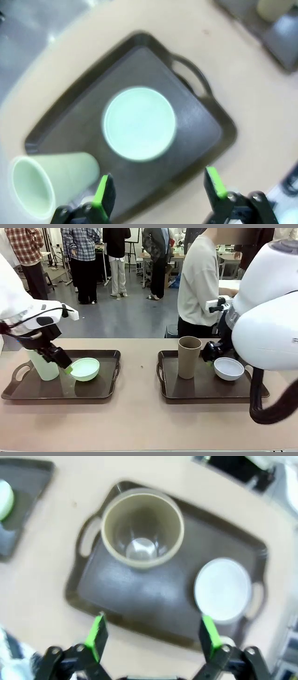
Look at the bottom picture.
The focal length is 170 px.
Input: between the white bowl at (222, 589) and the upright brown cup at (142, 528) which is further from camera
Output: the white bowl
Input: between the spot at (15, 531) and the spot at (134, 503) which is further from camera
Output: the spot at (15, 531)
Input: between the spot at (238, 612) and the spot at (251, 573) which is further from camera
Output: the spot at (251, 573)
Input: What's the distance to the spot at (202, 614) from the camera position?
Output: 13.0 inches
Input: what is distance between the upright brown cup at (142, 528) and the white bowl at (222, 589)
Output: 8.0 inches
